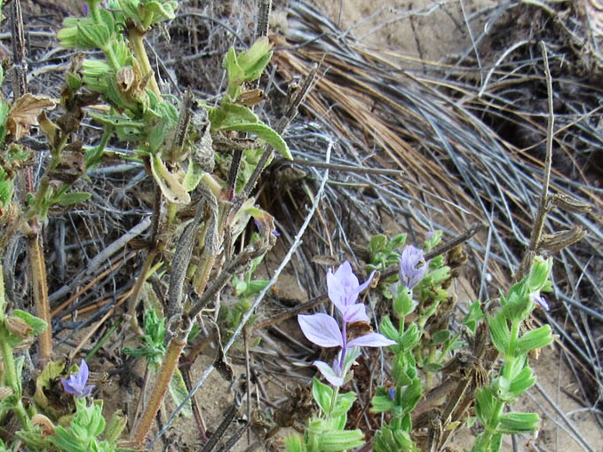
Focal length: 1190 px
Camera-to-purple flower at (x=339, y=331) range? Give it in cm. Leave out the unit.
31.3
To pick up the purple flower at (x=339, y=331), how wide is it across? Give it in cm. Leave out the unit.
2.5
